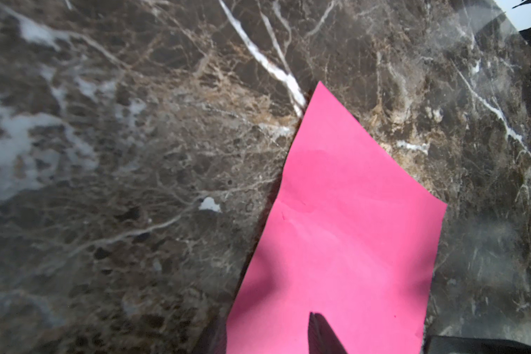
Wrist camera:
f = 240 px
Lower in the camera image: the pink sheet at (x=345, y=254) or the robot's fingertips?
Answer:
the robot's fingertips
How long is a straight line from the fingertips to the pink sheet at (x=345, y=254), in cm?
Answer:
6.4 cm
